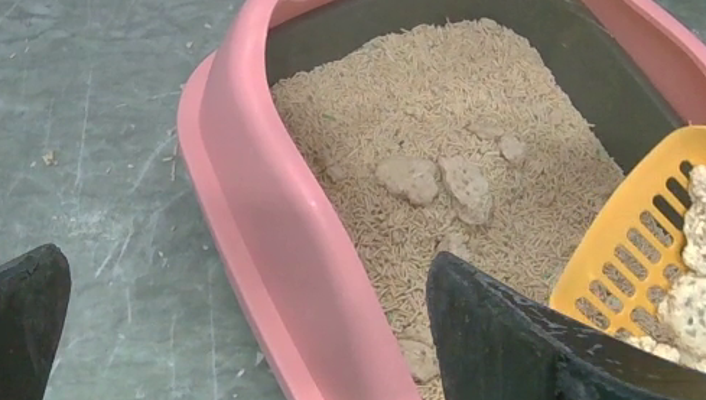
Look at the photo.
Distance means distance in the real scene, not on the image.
How far is the point at <419, 241> from the point at <673, 340>? Tell me briefly.
roughly 13.9 cm

the depth at the point at <419, 241>? Tell me briefly.
I'd say 36.6 cm.

Check: the point at <673, 340> nearer than 20 cm to camera?
no

